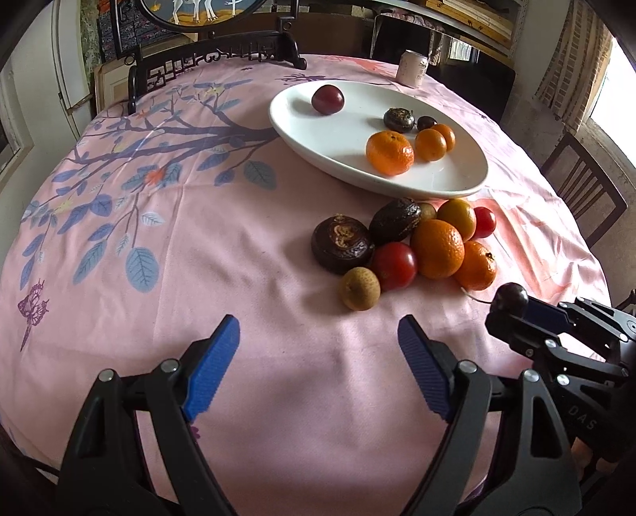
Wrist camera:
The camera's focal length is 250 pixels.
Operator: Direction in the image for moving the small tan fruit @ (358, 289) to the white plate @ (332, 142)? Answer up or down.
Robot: up
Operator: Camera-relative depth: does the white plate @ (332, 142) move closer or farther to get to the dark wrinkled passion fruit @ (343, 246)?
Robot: closer
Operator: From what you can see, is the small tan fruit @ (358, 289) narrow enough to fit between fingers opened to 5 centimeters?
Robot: yes
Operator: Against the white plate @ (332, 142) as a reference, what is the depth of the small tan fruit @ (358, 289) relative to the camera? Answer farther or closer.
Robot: closer
